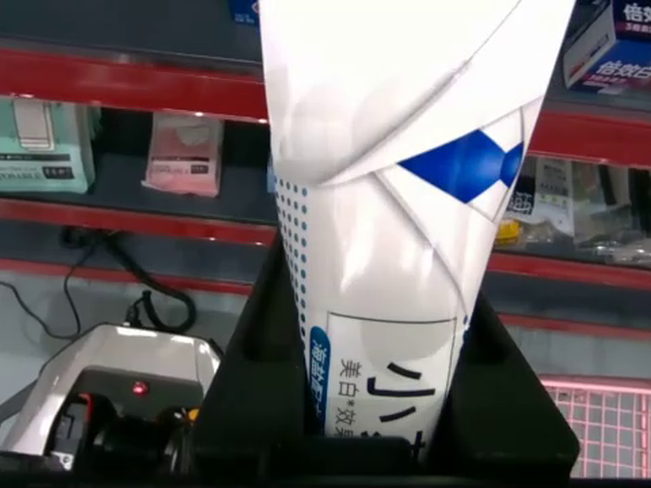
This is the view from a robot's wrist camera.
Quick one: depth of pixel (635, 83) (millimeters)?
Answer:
~314 mm
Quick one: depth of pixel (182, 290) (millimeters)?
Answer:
~1181 mm
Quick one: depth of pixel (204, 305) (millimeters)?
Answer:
~1190 mm
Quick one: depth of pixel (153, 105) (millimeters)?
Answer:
~326 mm
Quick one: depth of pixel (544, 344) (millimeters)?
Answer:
~1232 mm
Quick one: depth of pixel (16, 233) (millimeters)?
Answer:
~1126 mm
